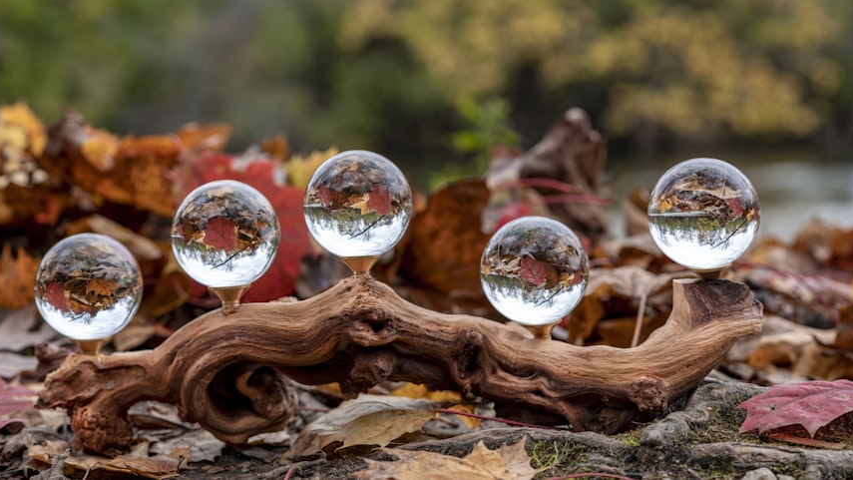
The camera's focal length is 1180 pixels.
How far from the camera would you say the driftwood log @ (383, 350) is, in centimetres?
67.8
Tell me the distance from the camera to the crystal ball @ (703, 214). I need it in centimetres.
65.6
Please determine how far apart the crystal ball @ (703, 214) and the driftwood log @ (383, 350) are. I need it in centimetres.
19.6
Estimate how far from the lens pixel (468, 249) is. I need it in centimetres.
87.8
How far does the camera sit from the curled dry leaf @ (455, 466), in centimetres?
60.6
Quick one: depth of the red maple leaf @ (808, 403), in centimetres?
62.8
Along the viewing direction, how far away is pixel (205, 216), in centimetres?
66.9
